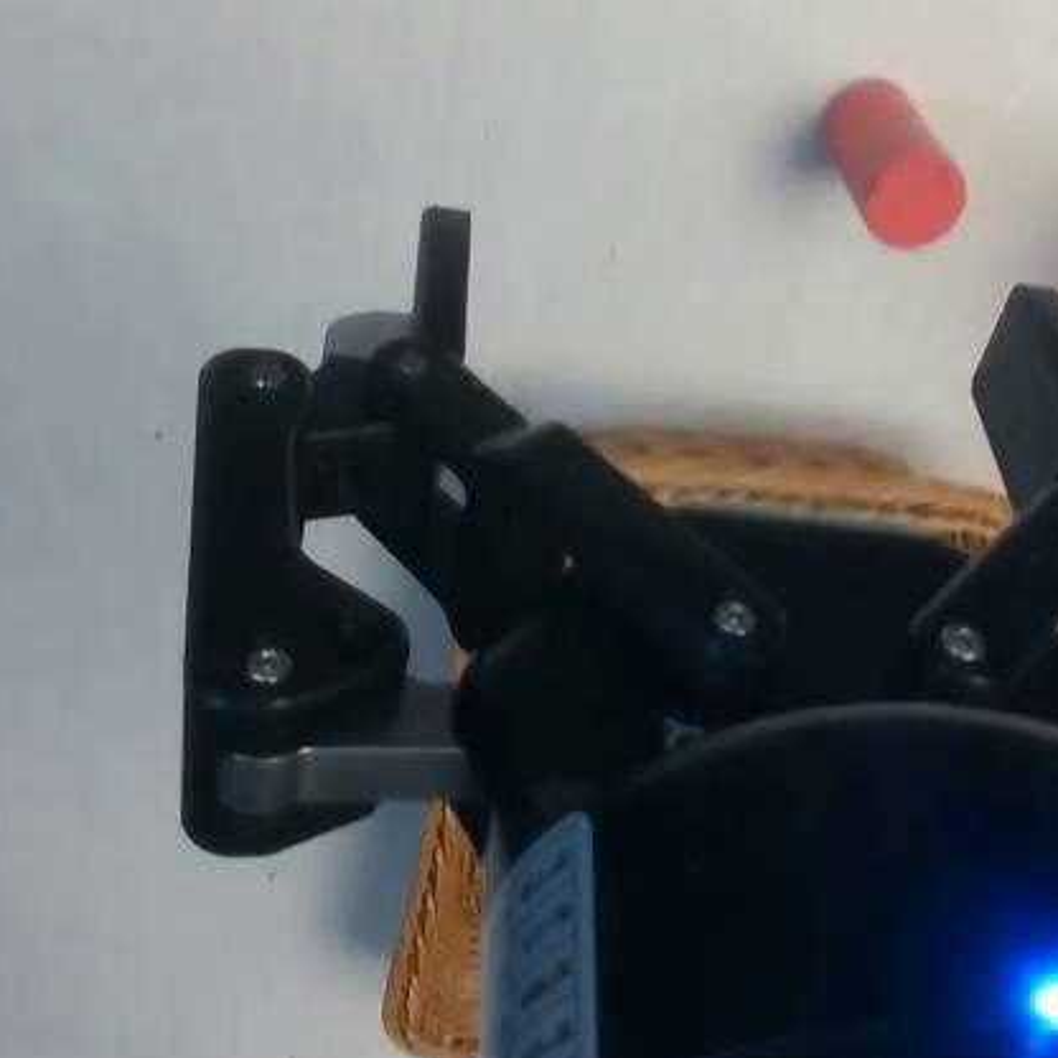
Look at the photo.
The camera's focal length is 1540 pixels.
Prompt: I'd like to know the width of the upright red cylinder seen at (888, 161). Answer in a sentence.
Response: The estimated width of the upright red cylinder seen at (888, 161) is 27 millimetres.

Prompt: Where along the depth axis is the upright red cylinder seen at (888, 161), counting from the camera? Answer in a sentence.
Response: Seen from the camera, the upright red cylinder seen at (888, 161) lies at a depth of 434 millimetres.

